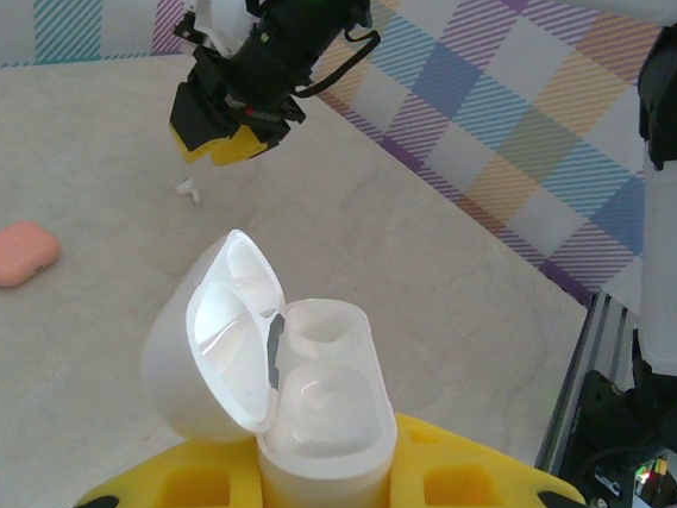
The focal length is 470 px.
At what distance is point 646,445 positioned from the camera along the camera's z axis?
0.442 m

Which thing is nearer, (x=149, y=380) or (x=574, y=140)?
(x=149, y=380)

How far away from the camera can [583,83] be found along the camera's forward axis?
66.8cm

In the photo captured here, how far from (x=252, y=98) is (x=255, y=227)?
16.1 centimetres

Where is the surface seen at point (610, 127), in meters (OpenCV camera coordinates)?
(0.383, -0.177, 0.670)

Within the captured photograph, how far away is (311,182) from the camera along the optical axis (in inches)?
24.48

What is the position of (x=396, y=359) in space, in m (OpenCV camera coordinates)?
(0.058, 0.105, 0.464)

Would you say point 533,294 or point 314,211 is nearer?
point 314,211

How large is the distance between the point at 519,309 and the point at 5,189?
0.591 meters

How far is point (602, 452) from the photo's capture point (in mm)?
462

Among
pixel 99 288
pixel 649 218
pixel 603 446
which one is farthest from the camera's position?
pixel 603 446

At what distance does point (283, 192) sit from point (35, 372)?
0.343m

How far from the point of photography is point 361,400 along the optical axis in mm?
74

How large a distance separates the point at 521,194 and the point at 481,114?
0.144m

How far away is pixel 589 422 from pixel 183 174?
20.37 inches

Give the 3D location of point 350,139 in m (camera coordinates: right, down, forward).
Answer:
(0.019, -0.182, 0.752)

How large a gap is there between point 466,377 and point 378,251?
180mm

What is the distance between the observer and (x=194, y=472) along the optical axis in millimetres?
66

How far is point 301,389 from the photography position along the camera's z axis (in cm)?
7.4

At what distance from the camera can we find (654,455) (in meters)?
0.449

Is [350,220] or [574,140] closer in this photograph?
[350,220]

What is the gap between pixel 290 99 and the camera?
0.443 meters

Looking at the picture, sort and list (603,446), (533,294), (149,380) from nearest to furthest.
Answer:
(149,380)
(603,446)
(533,294)
